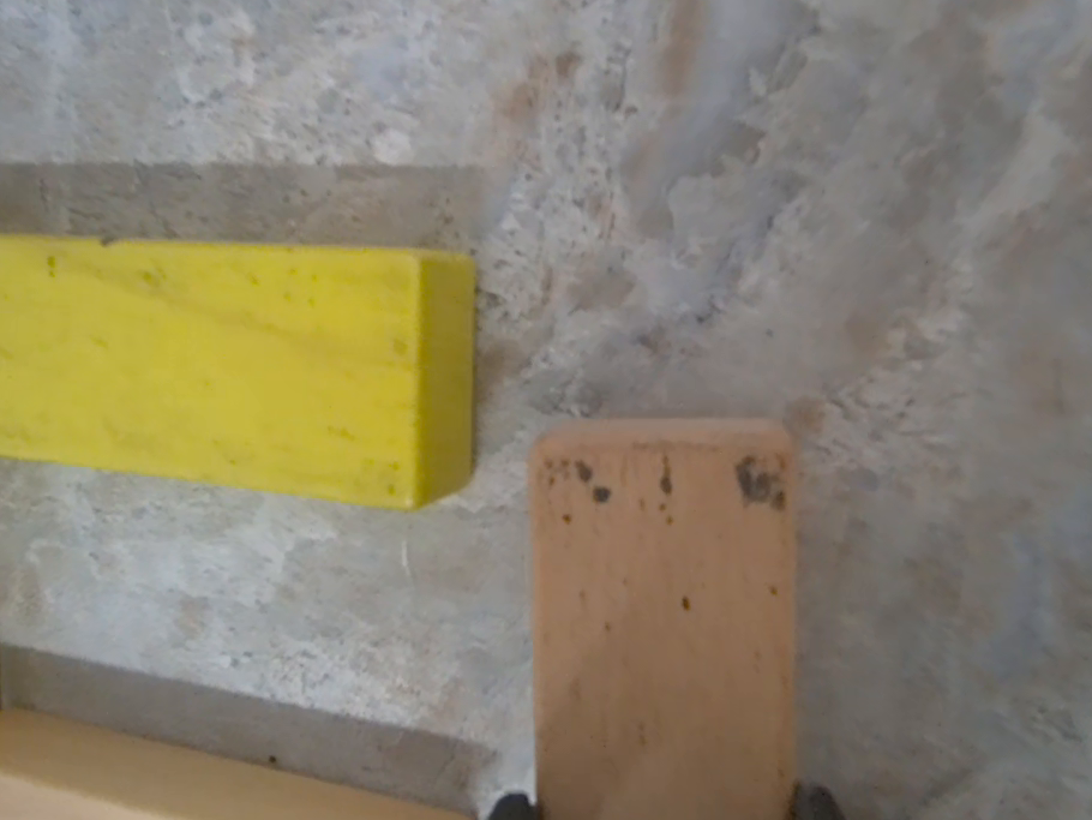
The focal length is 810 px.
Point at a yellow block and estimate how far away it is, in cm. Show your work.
Position in the image: (250, 365)
Endpoints: (173, 477), (181, 243)
Size in pixels = sqrt((181 - 173)**2 + (477 - 243)**2) = 234 px
Actual size ~ 2.9 cm
Depth = focal length * actual size / size in pixels = 810 * 2.9 / 234 = 10.0 cm
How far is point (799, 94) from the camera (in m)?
0.095
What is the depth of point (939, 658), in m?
0.097
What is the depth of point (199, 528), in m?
0.126
